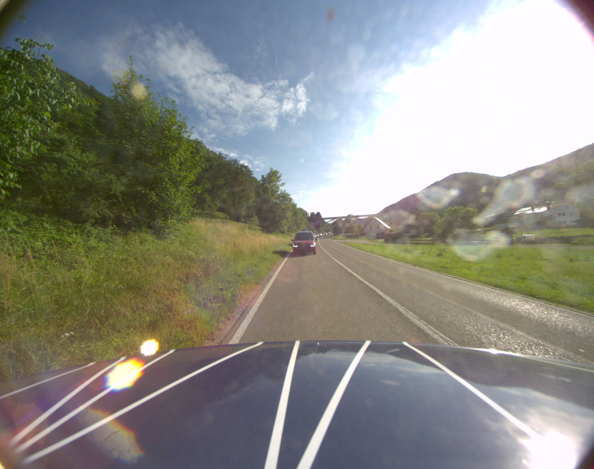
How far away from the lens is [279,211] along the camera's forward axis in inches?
1523

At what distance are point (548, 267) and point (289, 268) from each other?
1259 centimetres

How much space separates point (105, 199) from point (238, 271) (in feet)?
19.6

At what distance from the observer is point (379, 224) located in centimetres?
7947

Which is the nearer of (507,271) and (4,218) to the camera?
(4,218)

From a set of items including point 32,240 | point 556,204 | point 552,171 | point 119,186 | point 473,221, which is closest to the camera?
point 32,240

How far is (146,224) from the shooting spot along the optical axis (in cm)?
985

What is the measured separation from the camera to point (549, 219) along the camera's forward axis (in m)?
72.6

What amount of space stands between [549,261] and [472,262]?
6.08 meters

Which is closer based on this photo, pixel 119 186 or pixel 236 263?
pixel 119 186

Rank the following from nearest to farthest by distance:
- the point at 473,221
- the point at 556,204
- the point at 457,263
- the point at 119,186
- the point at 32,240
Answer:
the point at 32,240
the point at 119,186
the point at 457,263
the point at 473,221
the point at 556,204

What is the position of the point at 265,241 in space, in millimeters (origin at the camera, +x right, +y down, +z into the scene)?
(-3588, 495, 22821)

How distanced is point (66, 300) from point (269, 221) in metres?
35.3

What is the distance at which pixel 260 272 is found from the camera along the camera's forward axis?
859cm

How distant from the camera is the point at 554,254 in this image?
16.2 m

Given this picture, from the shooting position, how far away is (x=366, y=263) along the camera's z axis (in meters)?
10.8

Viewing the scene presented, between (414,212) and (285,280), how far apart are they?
7970 cm

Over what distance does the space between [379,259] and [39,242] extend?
1353 centimetres

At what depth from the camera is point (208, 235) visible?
13579 millimetres

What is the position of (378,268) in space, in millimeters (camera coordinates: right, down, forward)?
(3575, 1410, 9274)

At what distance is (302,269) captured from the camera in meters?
9.81

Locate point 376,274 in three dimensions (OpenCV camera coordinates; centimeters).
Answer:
(305, 145, 814)

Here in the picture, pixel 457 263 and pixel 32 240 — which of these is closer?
pixel 32 240
